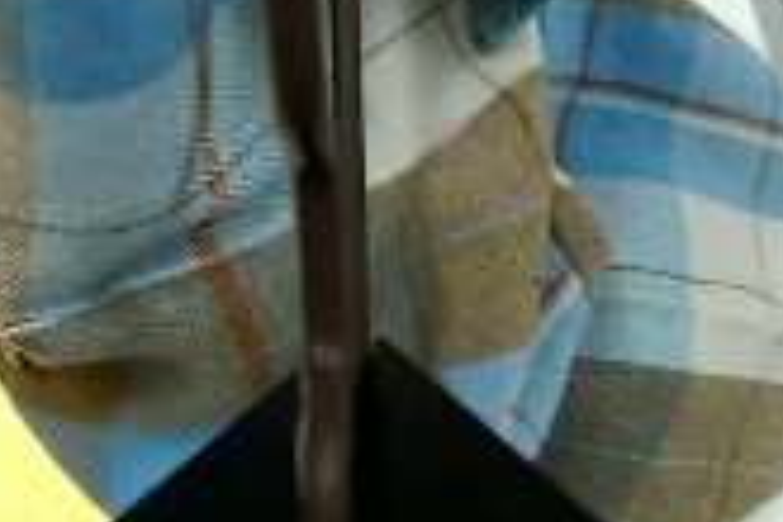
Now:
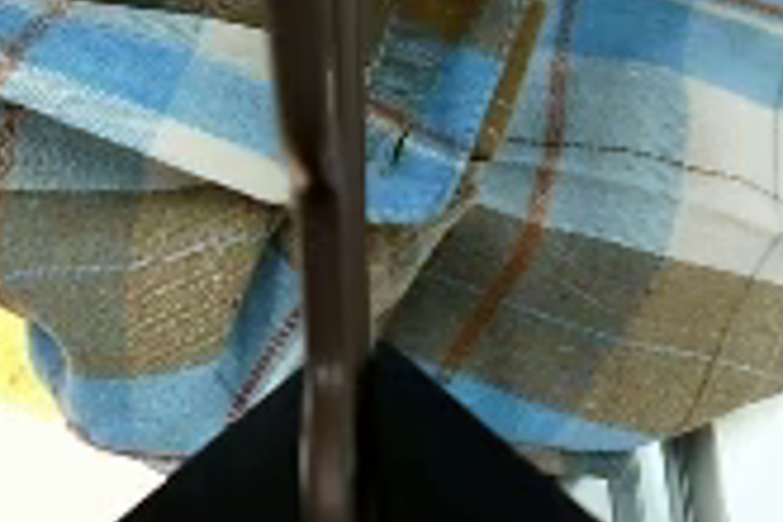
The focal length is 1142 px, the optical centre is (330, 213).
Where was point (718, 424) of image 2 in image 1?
[743, 518]
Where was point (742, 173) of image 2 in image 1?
[740, 280]
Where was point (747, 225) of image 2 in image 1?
[748, 333]
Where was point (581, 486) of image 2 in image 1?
out of view
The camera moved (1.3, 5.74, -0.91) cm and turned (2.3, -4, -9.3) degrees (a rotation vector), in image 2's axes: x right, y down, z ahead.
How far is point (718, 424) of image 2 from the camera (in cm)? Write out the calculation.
In image 1: (743, 518)
Lens distortion: small
With the camera's turn undone = (743, 518) rotated by (-2.3, 4, 9.3) degrees = (780, 649)
Parallax in y = 649 - 424 = 225 px
Pixels from centre = 649 - 213 = 436 px
Depth = (focal length * move down - pixels from centre * move ahead) / parallax = (1142 * 5.74 - 436 * (-0.91)) / 225 = (6555.08 - (-396.76)) / 225 = 6951.84 / 225 = 30.9 cm
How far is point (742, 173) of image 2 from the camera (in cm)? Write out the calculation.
In image 1: (740, 280)
Lens distortion: small
With the camera's turn undone = (740, 280) rotated by (-2.3, 4, 9.3) degrees = (813, 403)
Parallax in y = 403 - 173 = 230 px
Pixels from centre = 403 - 213 = 190 px
Depth = (focal length * move down - pixels from centre * move ahead) / parallax = (1142 * 5.74 - 190 * (-0.91)) / 230 = (6555.08 - (-172.9)) / 230 = 6727.98 / 230 = 29.3 cm
